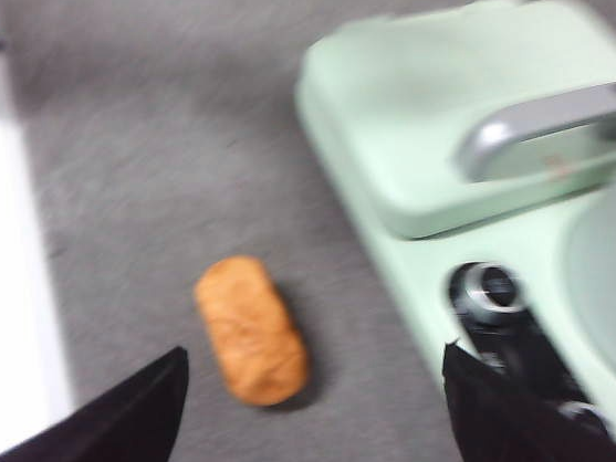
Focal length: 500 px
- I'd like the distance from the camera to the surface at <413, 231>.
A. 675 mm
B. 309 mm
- B
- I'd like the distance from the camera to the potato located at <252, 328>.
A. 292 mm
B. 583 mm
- A
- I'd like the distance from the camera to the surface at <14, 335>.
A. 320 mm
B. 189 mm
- A
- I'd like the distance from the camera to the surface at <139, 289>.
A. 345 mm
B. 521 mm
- A
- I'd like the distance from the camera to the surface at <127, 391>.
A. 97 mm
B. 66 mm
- A
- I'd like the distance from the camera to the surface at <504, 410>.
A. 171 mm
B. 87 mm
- B
